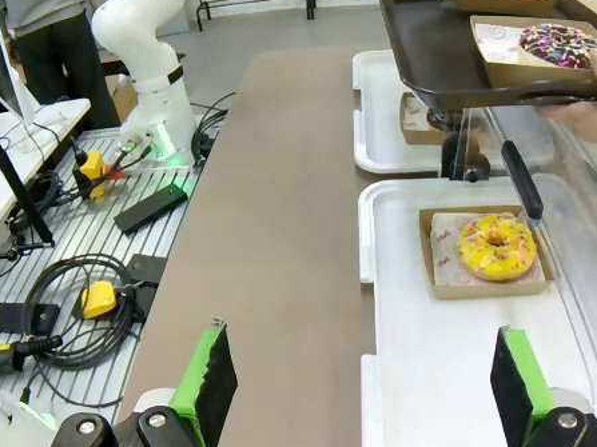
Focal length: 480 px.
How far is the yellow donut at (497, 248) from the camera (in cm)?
56.6
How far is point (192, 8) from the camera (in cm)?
398.7
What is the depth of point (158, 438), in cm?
9.0
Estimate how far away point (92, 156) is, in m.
0.95
